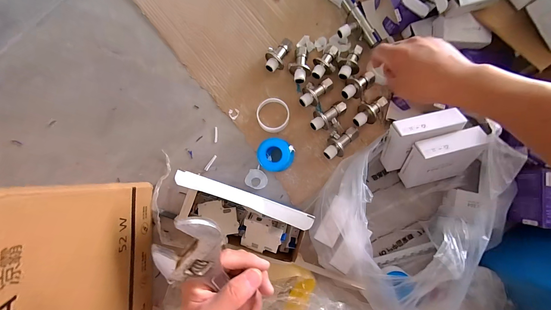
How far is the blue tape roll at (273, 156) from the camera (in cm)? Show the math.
Endpoints: (256, 154), (294, 154)
Actual span ≈ 7.7 cm
Apparent span = 294 − 256 = 38 px
Focal length ≈ 240 px
Depth = focal length × actual span / apparent span = 240 × 7.7 / 38 = 48.6 cm
